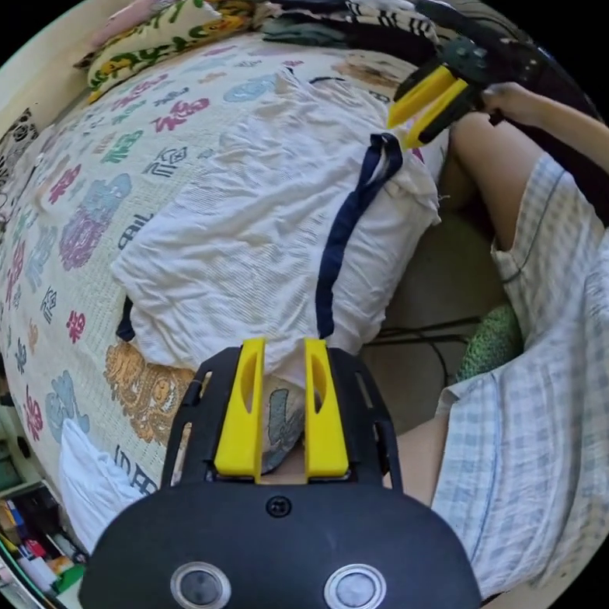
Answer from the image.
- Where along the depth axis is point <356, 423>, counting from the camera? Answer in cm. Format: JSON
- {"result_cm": 7.0}
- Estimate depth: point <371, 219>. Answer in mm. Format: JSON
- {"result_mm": 209}
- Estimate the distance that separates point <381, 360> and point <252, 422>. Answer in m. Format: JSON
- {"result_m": 0.652}
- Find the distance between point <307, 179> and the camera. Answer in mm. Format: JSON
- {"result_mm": 213}
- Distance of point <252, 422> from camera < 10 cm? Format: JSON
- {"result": true}
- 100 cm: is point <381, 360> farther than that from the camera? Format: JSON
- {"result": false}
